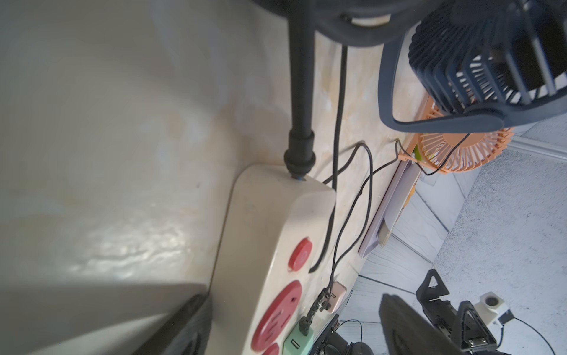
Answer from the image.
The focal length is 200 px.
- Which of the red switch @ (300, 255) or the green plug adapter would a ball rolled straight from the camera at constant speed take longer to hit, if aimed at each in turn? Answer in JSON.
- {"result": "the green plug adapter"}
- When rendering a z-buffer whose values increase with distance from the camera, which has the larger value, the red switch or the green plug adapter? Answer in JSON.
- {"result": "the green plug adapter"}
